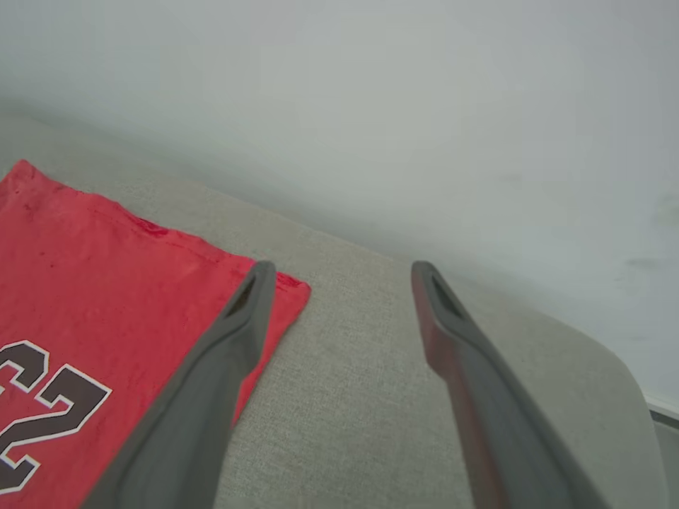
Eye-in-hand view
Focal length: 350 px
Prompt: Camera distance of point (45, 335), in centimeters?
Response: 26.1

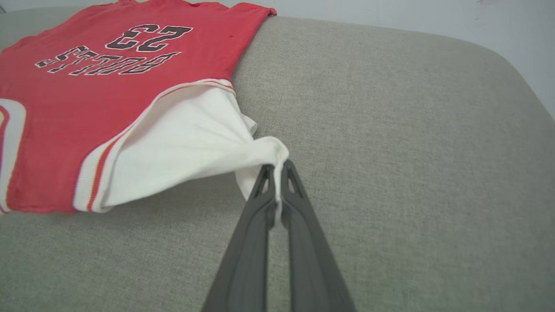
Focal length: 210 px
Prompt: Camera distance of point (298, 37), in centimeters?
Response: 29.1

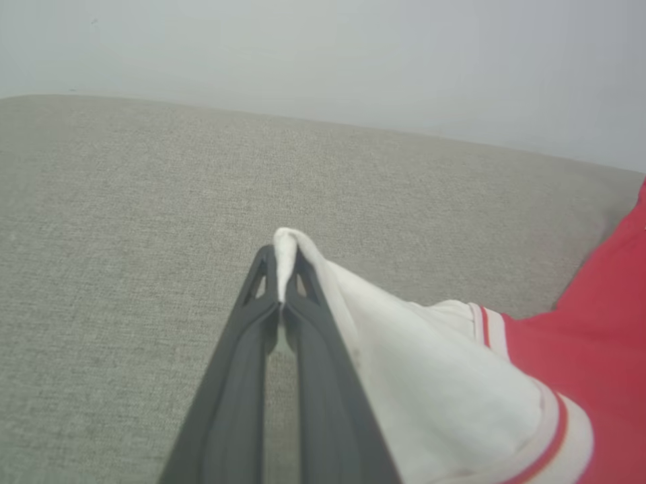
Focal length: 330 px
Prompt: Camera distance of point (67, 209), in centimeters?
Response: 20.4

